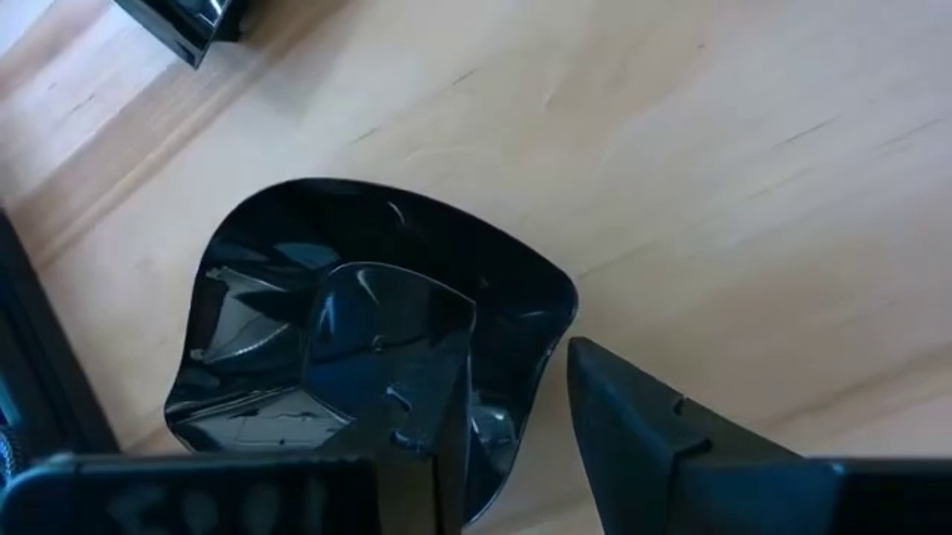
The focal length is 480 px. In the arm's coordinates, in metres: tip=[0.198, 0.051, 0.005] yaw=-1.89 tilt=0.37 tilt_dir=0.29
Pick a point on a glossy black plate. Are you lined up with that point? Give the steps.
Glossy black plate: pixel (342, 349)
Where the gripper would land: (525, 353)
Gap right in the picture ≈ -0.045 m
Gap up in the picture ≈ 0.000 m
Picture right, in the arm's axes = (cos(yaw), sin(yaw)) = (cos(-1.89), sin(-1.89)) = (-0.314, -0.949)
Picture up, in the arm's axes = (-sin(yaw), cos(yaw)) = (0.949, -0.314)
Move = gap right × picture right + gap up × picture up = -0.045 × (-0.314, -0.949) + 0.000 × (0.949, -0.314) = (0.014, 0.043) m
Target = tip + move = (0.198, 0.051) + (0.014, 0.043) = (0.212, 0.094) m
Distance to move = √(0.014² + 0.043²) = 0.045 m
Lined up (within 0.02 m)? 0.045 ≥ 0.02, so no
